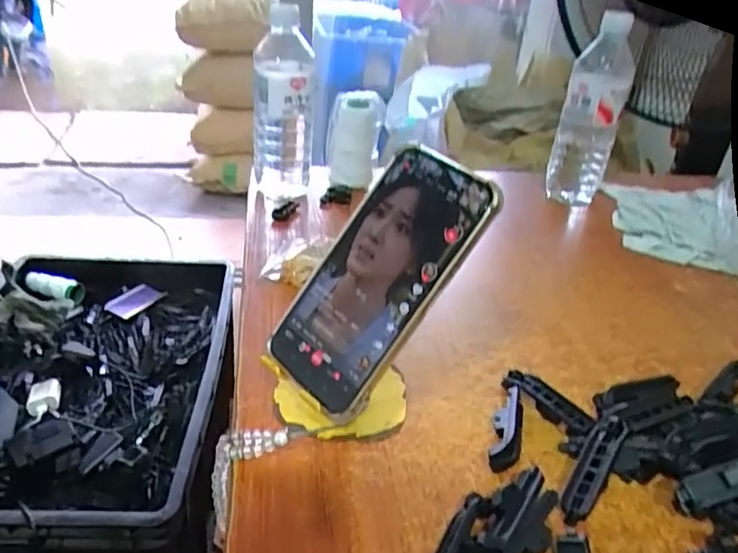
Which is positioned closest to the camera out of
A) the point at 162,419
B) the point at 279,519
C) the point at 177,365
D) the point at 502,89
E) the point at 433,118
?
the point at 279,519

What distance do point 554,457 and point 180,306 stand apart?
0.849 metres

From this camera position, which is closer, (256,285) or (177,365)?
(256,285)

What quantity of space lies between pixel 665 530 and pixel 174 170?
7.691ft

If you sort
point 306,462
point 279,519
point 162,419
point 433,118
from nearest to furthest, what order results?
point 279,519 < point 306,462 < point 162,419 < point 433,118

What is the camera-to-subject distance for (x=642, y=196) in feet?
2.533

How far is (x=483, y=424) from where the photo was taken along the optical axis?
1.318 ft

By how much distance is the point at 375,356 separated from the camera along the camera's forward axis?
34.7 centimetres

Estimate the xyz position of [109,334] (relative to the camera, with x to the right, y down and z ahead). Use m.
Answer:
(-0.455, 0.101, 0.993)

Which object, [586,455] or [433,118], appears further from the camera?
[433,118]

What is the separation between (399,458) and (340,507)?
0.056m

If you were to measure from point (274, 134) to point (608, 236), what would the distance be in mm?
416

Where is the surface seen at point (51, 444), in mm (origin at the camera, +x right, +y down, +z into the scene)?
(-382, 202, 680)

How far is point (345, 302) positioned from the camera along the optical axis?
0.371 meters

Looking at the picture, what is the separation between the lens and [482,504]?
1.079 ft

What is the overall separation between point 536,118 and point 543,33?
963 millimetres

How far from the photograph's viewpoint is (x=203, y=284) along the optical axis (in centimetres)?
111.3

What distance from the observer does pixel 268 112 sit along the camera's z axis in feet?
2.164

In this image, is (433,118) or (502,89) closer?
(433,118)

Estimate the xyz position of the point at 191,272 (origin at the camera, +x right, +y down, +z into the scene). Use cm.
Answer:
(-34.6, -0.8, 111.0)

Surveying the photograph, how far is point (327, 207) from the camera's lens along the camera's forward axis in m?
0.706

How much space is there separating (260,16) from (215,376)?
1501 millimetres

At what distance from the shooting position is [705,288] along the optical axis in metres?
0.608
